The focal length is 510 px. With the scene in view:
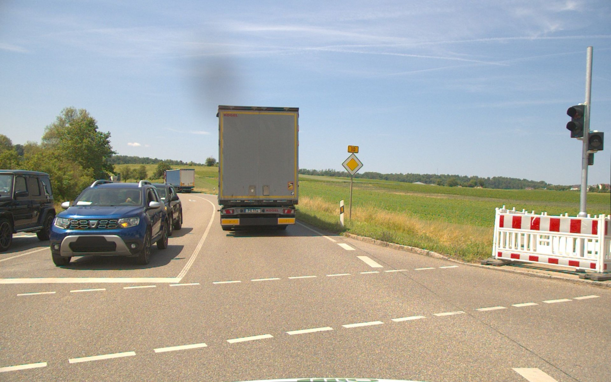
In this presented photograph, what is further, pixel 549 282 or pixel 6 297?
pixel 549 282

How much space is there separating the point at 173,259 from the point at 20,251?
426 centimetres

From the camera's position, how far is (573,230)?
973 centimetres

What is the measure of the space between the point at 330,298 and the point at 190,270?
3490 mm

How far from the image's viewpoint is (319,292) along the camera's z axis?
7.83m

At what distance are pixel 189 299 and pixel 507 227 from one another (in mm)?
6933

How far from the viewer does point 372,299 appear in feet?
24.2

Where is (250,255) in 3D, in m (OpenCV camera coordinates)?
(-1.40, 1.49, 11.97)

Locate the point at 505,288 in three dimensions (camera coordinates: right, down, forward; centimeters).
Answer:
(323, 158, 850)

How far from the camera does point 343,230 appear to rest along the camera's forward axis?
676 inches

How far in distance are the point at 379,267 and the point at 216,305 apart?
443 centimetres

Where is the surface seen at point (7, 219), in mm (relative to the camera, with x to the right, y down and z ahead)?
(-7471, 732, 12685)

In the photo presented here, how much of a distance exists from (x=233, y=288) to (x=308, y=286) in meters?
1.22

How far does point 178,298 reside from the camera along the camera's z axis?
23.8 ft

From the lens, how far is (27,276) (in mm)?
9009

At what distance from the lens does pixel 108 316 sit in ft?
20.4

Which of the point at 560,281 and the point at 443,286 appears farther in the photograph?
the point at 560,281

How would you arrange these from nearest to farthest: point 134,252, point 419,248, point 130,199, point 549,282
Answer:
point 549,282 → point 134,252 → point 130,199 → point 419,248

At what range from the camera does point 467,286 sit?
27.8ft

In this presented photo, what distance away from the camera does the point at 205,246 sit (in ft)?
45.7

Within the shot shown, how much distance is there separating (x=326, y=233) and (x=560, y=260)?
355 inches

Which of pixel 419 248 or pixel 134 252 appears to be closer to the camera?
pixel 134 252

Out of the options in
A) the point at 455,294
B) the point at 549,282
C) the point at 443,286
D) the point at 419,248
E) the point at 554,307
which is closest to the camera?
the point at 554,307
